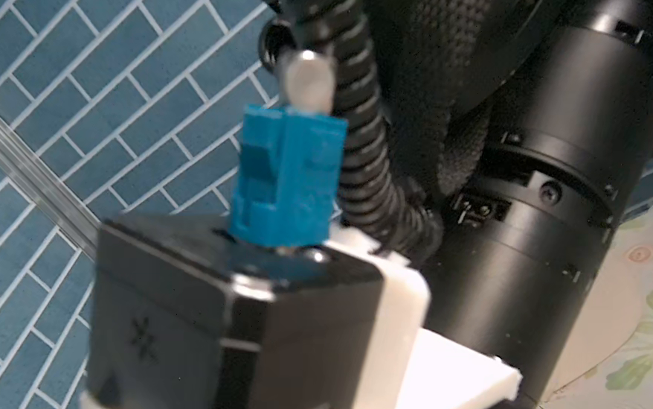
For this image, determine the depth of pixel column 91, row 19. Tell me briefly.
In this image, the depth of pixel column 91, row 19 is roughly 23.9 inches.
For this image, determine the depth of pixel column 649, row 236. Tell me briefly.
In this image, the depth of pixel column 649, row 236 is roughly 23.9 inches.
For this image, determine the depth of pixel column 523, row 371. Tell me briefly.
In this image, the depth of pixel column 523, row 371 is roughly 5.0 inches.
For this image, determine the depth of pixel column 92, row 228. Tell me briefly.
In this image, the depth of pixel column 92, row 228 is roughly 27.8 inches.
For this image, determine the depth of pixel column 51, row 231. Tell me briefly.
In this image, the depth of pixel column 51, row 231 is roughly 26.4 inches.
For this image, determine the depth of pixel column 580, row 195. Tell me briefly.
In this image, the depth of pixel column 580, row 195 is roughly 5.4 inches.
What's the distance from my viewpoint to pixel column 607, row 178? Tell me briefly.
From the viewpoint of this photo, pixel column 607, row 178 is 5.4 inches away.
